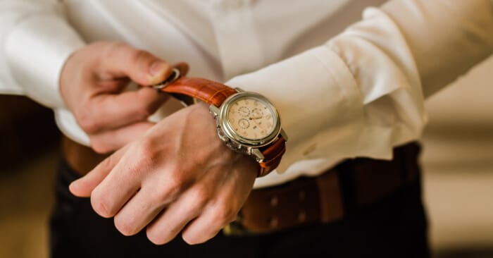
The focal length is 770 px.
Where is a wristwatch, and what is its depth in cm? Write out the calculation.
Pixel: (235, 117)
Opposite edges: (173, 72), (284, 151)
Apparent size = √((284 - 173)² + (151 - 72)²) = 136 px
Actual size ≈ 8.4 cm
Distance from the camera = focal length · actual size / apparent size = 770 · 8.4 / 136 = 47.6 cm
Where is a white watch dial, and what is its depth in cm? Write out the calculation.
Pixel: (251, 118)
Opposite edges: (228, 110), (275, 125)
Apparent size = √((275 - 228)² + (125 - 110)²) = 49 px
Actual size ≈ 3.0 cm
Distance from the camera = focal length · actual size / apparent size = 770 · 3.0 / 49 = 47.1 cm
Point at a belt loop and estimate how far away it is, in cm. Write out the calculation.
Pixel: (329, 197)
Opposite edges: (327, 171), (332, 220)
Apparent size = √((332 - 327)² + (220 - 171)²) = 49 px
Actual size ≈ 4.1 cm
Distance from the camera = focal length · actual size / apparent size = 770 · 4.1 / 49 = 64.4 cm
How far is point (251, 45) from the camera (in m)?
0.576
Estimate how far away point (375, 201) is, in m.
0.659
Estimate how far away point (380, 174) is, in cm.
64.6
